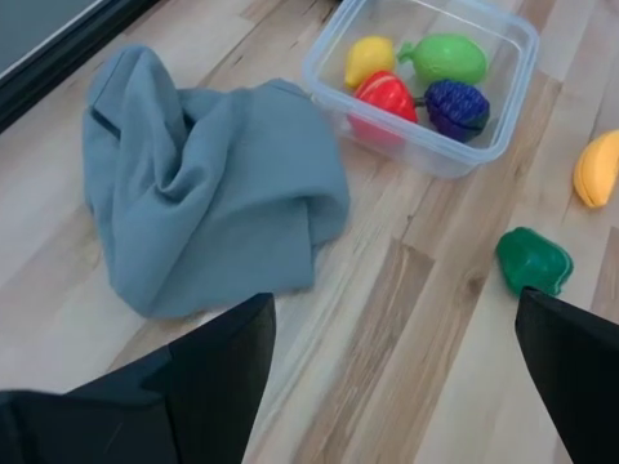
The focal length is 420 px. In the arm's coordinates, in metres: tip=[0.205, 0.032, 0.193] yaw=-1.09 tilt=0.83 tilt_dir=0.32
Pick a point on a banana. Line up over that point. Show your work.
Banana: pixel (613, 148)
Going straight down, the gripper lands at: (320, 396)
Gap right in the image: about 0.253 m
Gap up in the image: about 0.211 m
Image right, in the arm's axes = (cos(yaw), sin(yaw)) = (cos(-1.09), sin(-1.09)) = (0.462, -0.887)
Image up, in the arm's axes = (-sin(yaw), cos(yaw)) = (0.887, 0.462)
Move = gap right * image right + gap up * image up = 0.253 * (0.462, -0.887) + 0.211 * (0.887, 0.462) = (0.304, -0.127) m
New position = tip + move = (0.205, 0.032) + (0.304, -0.127) = (0.509, -0.095) m
Length of the move = sqrt(0.304^2 + (-0.127)^2) = 0.329 m
Lined up before the move (within 0.02 m)? 0.329 >= 0.02, so no
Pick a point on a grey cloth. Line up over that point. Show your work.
Grey cloth: pixel (217, 184)
Going straight down, the gripper lands at: (320, 396)
Gap right in the image: about -0.081 m
Gap up in the image: about 0.128 m
Image right, in the arm's axes = (cos(yaw), sin(yaw)) = (cos(-1.09), sin(-1.09)) = (0.462, -0.887)
Image up, in the arm's axes = (-sin(yaw), cos(yaw)) = (0.887, 0.462)
Move = gap right * image right + gap up * image up = -0.081 * (0.462, -0.887) + 0.128 * (0.887, 0.462) = (0.076, 0.131) m
New position = tip + move = (0.205, 0.032) + (0.076, 0.131) = (0.281, 0.163) m
Length of the move = sqrt(0.076^2 + 0.131^2) = 0.151 m
Lined up before the move (within 0.02 m)? 0.151 >= 0.02, so no
